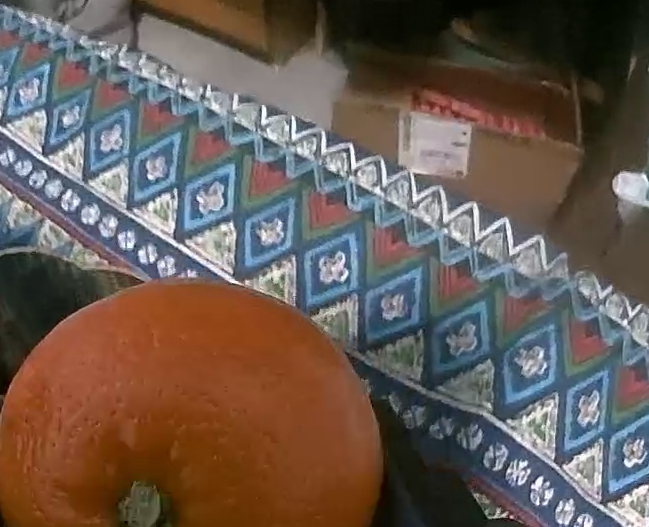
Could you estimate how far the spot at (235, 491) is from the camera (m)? 0.08 meters
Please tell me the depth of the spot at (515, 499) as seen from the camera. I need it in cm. 23 centimeters
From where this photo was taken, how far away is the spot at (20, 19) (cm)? 36 centimeters
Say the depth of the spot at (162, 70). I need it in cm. 33 centimeters
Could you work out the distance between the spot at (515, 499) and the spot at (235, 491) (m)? 0.18 meters
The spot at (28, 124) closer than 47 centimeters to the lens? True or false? true
